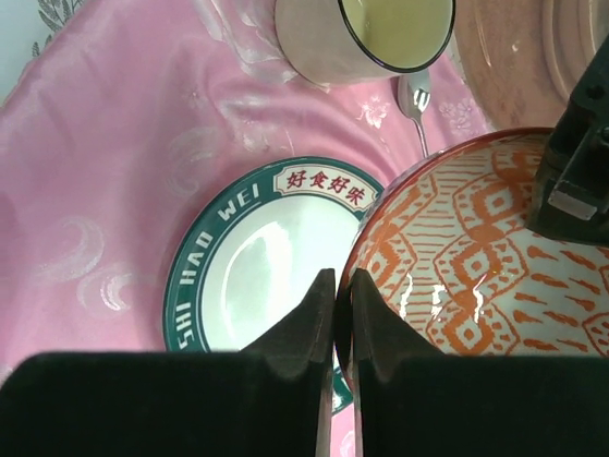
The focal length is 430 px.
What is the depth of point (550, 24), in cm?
44.4
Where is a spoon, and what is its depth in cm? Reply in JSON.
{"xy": [412, 84], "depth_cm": 34.4}
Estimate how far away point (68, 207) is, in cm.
22.9
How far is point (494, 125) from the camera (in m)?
0.434
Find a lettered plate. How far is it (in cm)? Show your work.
Location: (253, 253)
Edge pixels: (163, 322), (362, 171)
Span in the image = √((362 - 163)² + (322 - 171)²) = 250 px
Physical span ≈ 16.7 cm
Distance from the camera = focal length · physical span / span in the image = 430 · 16.7 / 250 = 28.7 cm
